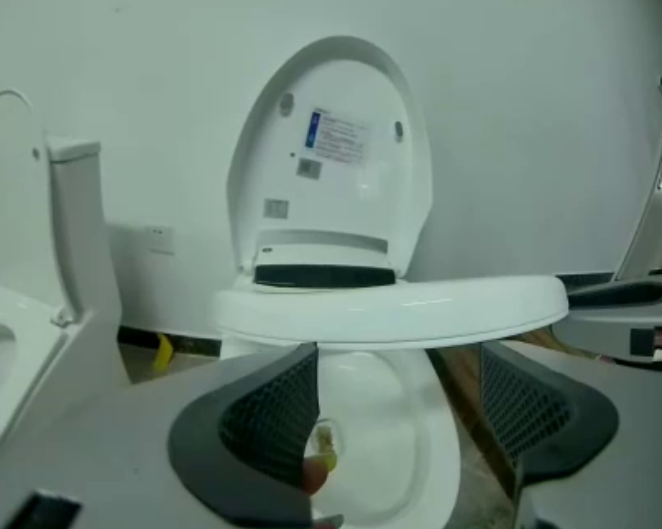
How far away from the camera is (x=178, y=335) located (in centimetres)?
84.8

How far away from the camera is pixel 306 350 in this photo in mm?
93

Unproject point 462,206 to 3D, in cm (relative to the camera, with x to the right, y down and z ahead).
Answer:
(41.7, -18.1, 70.0)

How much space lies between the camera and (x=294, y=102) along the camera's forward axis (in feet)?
1.518

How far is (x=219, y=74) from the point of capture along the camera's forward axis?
0.492 metres

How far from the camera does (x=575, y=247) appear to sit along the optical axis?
2.837 feet

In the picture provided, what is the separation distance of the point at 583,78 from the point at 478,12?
585 mm

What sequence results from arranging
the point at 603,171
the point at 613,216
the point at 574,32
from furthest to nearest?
the point at 613,216, the point at 603,171, the point at 574,32

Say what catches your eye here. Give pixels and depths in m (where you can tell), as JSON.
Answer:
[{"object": "lid", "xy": [335, 153], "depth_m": 0.514}, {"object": "bowl", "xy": [385, 472]}, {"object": "toilet seat", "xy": [391, 308]}]

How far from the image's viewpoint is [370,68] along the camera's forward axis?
46.6cm

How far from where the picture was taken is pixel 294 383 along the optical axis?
0.083 meters

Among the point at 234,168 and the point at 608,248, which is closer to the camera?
the point at 234,168

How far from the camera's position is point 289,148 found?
49.2cm

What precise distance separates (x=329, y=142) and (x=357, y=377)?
1.748 feet

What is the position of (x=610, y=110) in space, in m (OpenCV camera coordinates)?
(1.244, -0.669, 0.523)

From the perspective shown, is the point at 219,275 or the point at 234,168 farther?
the point at 219,275

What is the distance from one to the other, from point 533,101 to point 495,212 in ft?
1.414

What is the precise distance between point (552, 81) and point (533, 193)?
1.446ft
